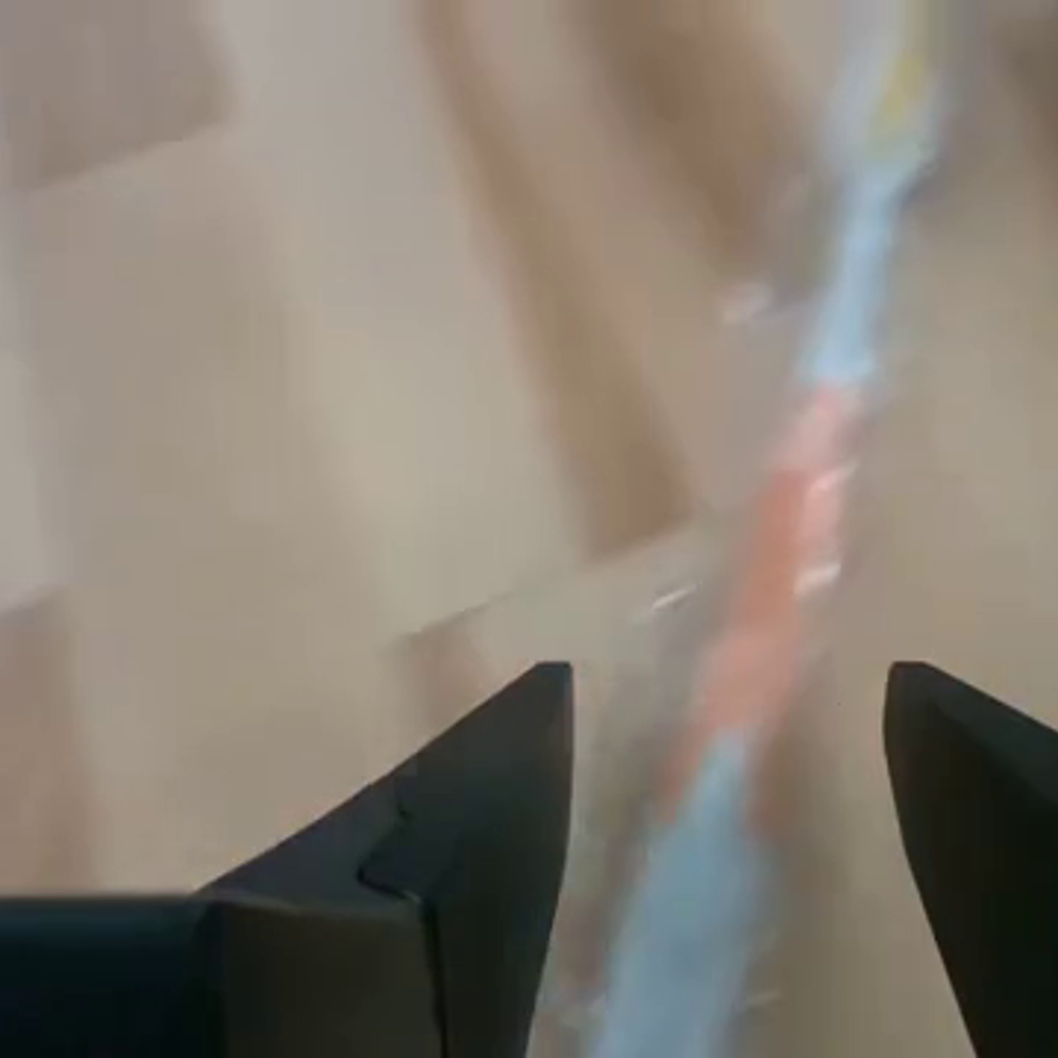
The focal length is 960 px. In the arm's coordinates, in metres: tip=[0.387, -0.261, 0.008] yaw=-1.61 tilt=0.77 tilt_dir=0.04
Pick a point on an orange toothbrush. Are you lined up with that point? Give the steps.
Orange toothbrush: at (777, 556)
Spot straight below the gripper: (747, 729)
Gap right in the image ≈ 0.005 m
Gap up in the image ≈ 0.022 m
Image right, in the arm's axes = (cos(yaw), sin(yaw)) = (cos(-1.61), sin(-1.61)) = (-0.039, -0.999)
Image up, in the arm's axes = (-sin(yaw), cos(yaw)) = (0.999, -0.039)
Move = gap right × image right + gap up × image up = 0.005 × (-0.039, -0.999) + 0.022 × (0.999, -0.039) = (0.022, -0.006) m
New position = tip + move = (0.387, -0.261) + (0.022, -0.006) = (0.409, -0.267) m
Distance to move = √(0.022² + (-0.006)²) = 0.023 m
Lined up (within 0.02 m)? 0.023 ≥ 0.02, so no
